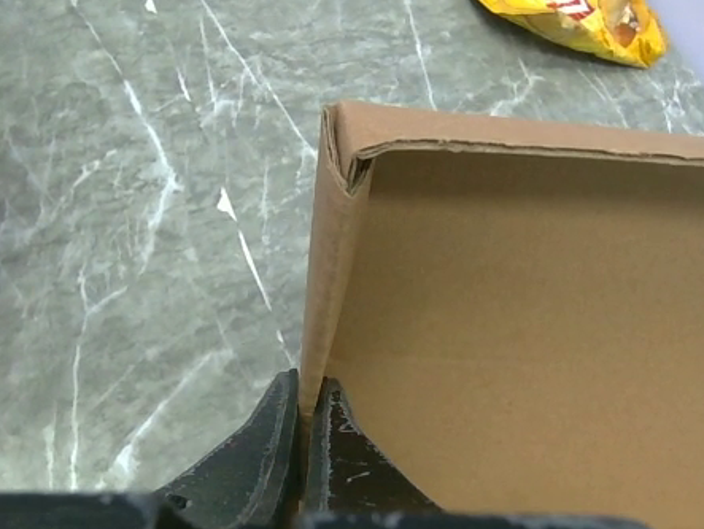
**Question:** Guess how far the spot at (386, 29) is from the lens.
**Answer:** 0.598 m

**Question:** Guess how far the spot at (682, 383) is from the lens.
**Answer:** 0.180 m

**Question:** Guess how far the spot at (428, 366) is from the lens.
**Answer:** 0.163 m

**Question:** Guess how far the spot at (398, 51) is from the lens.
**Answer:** 0.588 m

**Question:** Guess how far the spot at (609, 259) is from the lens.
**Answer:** 0.155 m

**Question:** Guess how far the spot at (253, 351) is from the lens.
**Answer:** 0.394 m

